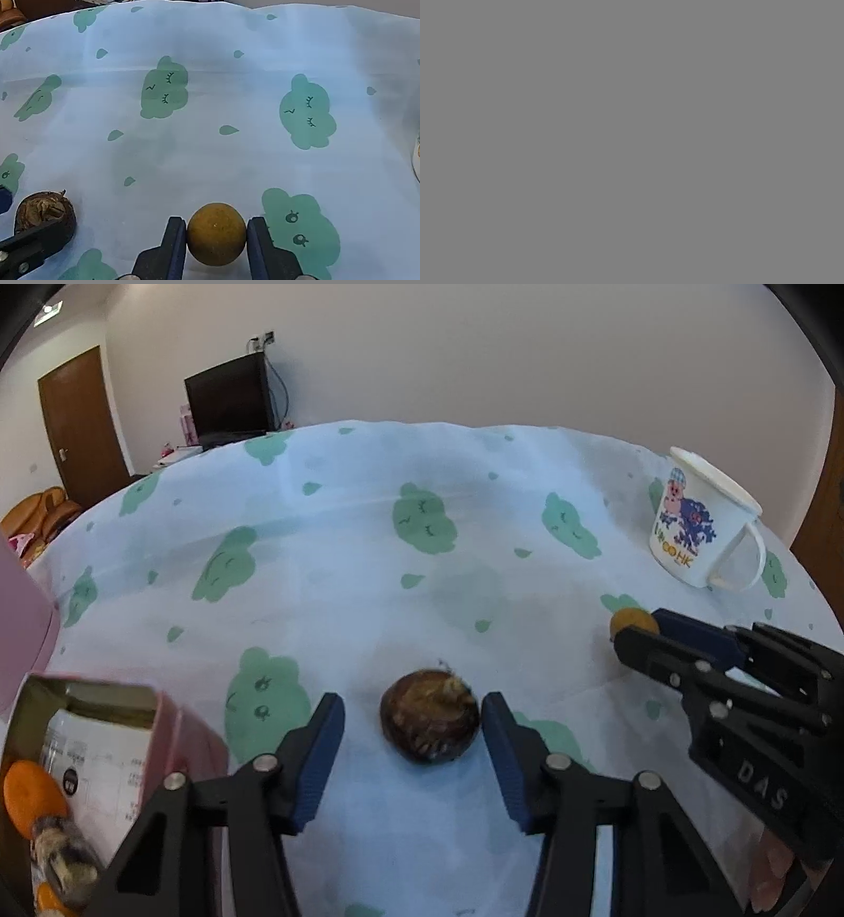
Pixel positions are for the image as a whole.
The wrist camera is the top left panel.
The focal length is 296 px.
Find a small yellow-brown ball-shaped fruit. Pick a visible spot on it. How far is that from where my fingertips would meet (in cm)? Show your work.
Where the fingertips would meet: pixel (216, 232), depth ≈ 12.9 cm
Small yellow-brown ball-shaped fruit: pixel (215, 233), depth ≈ 11.5 cm
Ahead = object depth − fingertip depth = 11.5 − 12.9 = -1.4 cm
Right of the fingertips ≈ -0.1 cm
Down from the fingertips ≈ -0.3 cm
Straight-line distance = √(ahead² + right² + down²) = √((-1.4)² + (-0.1)² + (-0.3)²) = 1.4 cm
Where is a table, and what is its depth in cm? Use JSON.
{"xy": [211, 116], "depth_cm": 22.6}
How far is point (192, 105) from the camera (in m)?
0.237
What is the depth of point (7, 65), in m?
0.299
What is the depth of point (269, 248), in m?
0.098
